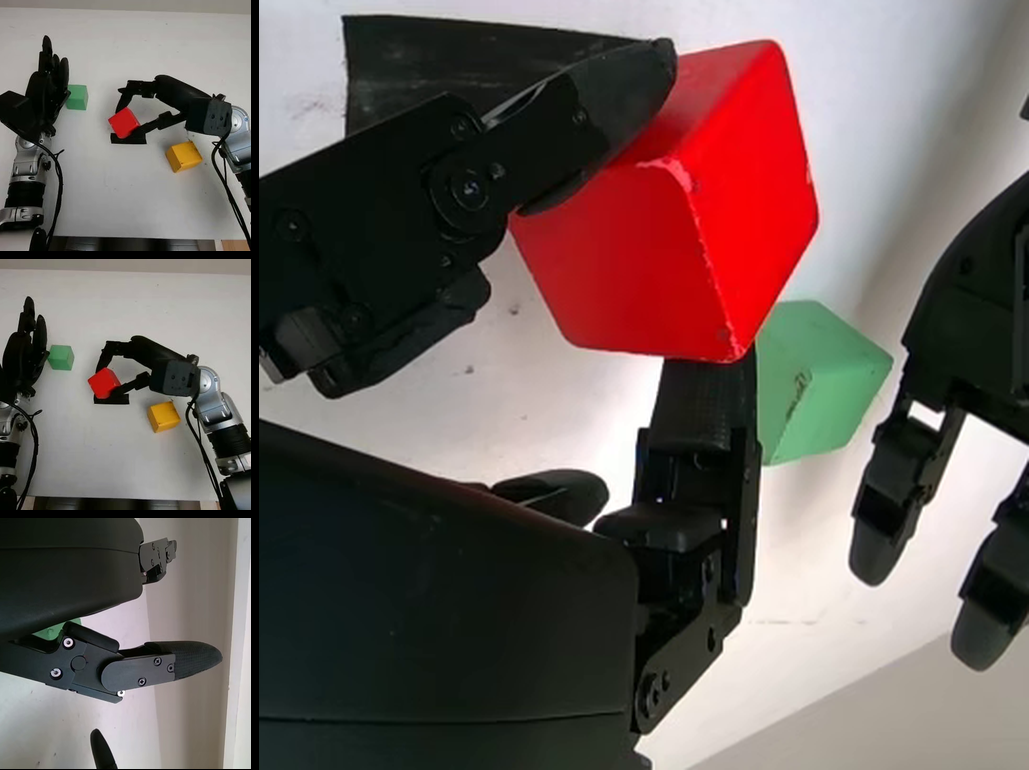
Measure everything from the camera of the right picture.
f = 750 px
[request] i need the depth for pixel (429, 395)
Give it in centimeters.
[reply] 24.4 centimeters
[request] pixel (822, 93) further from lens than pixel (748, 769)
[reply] no
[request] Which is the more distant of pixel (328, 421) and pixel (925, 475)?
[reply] pixel (925, 475)
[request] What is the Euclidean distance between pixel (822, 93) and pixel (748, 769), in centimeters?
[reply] 80.7 centimeters
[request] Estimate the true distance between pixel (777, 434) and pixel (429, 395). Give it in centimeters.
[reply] 13.3 centimeters
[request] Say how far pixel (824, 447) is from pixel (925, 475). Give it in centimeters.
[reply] 3.9 centimeters
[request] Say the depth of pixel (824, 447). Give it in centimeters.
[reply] 31.9 centimeters
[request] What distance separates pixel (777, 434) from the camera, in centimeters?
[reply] 29.5 centimeters
